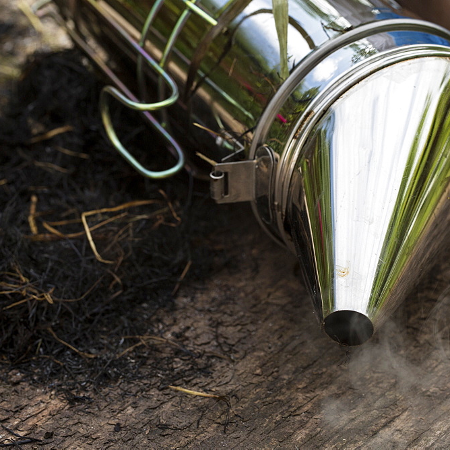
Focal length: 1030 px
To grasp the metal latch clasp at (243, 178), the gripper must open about 2 centimetres.
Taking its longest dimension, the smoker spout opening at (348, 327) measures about 2 centimetres.
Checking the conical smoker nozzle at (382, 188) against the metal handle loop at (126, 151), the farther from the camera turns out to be the metal handle loop.
